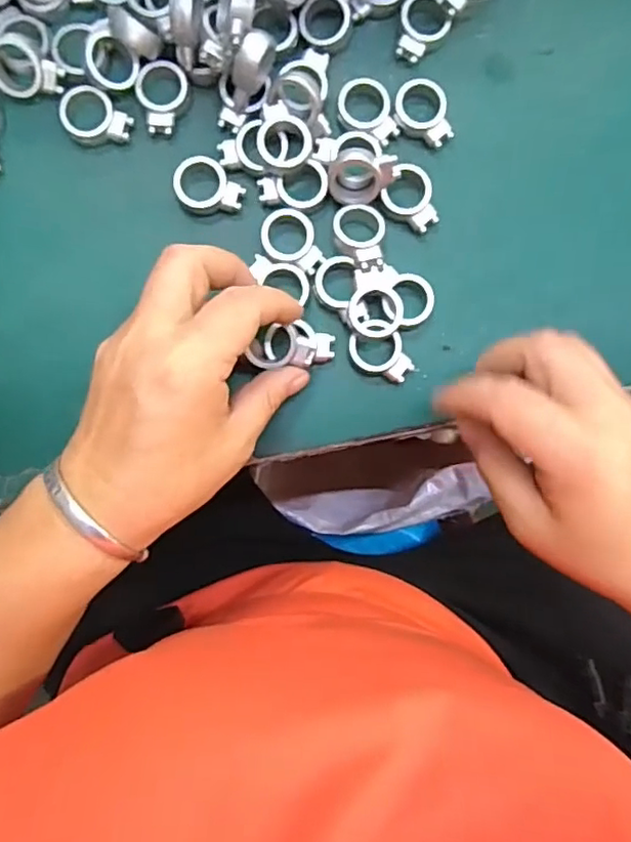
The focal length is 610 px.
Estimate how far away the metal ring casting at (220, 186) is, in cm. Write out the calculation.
Opposite edges: (172, 189), (245, 189)
Real size ≈ 3.6 cm
Size in pixels = 245 - 172 = 73 px
Depth = focal length · real size / size in pixels = 610 · 3.6 / 73 = 30.1 cm
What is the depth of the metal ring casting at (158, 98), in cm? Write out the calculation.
Opposite edges: (162, 60), (162, 135)
Real size ≈ 3.7 cm
Size in pixels = 135 - 60 = 75 px
Depth = focal length · real size / size in pixels = 610 · 3.7 / 75 = 30.1 cm
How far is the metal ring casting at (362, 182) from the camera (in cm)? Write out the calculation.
Opposite edges: (327, 177), (396, 177)
Real size ≈ 3.3 cm
Size in pixels = 396 - 327 = 69 px
Depth = focal length · real size / size in pixels = 610 · 3.3 / 69 = 29.2 cm
